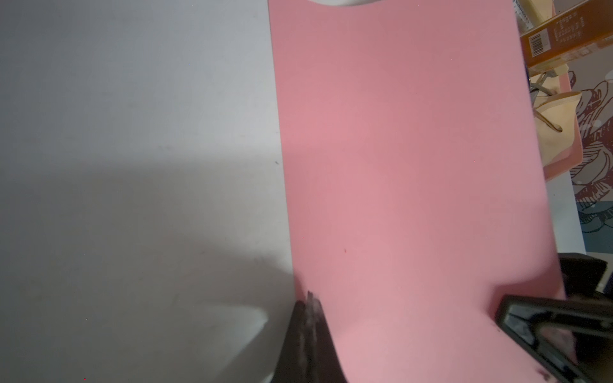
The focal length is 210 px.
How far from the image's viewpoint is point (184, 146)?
0.082 m

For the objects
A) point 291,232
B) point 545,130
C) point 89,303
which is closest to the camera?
point 89,303

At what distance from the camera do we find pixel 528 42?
0.244 meters

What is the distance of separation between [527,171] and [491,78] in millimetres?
56

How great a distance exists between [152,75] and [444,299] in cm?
15.9

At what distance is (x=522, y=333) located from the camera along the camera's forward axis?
3.86 inches

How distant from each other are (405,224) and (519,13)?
1.122 ft

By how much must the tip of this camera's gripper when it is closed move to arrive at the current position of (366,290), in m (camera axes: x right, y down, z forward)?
(0.030, -0.003, 0.010)

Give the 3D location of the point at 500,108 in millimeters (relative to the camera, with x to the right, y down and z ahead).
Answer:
(116, -44, 128)

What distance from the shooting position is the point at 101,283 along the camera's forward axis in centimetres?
6.7

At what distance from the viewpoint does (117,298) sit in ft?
0.225

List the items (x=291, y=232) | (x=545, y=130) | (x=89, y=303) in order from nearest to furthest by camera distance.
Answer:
(x=89, y=303)
(x=291, y=232)
(x=545, y=130)

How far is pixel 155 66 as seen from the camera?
80 millimetres

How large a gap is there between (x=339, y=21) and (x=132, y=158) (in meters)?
0.115

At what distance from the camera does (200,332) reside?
79 mm

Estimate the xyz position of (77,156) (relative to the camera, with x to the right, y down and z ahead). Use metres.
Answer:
(-0.071, -0.009, 0.067)

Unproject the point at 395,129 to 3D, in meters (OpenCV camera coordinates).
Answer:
(0.048, -0.029, 0.115)

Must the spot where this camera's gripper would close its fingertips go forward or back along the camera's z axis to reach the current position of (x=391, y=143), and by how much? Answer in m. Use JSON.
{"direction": "forward", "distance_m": 0.019}

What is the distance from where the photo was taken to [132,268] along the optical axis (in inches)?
2.80

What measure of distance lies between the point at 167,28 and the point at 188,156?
47mm

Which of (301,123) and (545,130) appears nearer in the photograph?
(301,123)

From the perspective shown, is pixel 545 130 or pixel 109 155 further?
pixel 545 130

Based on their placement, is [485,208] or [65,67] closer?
[65,67]

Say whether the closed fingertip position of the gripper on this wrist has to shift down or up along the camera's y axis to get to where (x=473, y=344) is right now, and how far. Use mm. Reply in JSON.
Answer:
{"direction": "down", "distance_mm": 25}

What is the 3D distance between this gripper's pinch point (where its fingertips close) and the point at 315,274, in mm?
14

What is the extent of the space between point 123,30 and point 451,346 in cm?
19.0

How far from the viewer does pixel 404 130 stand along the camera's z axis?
116 millimetres
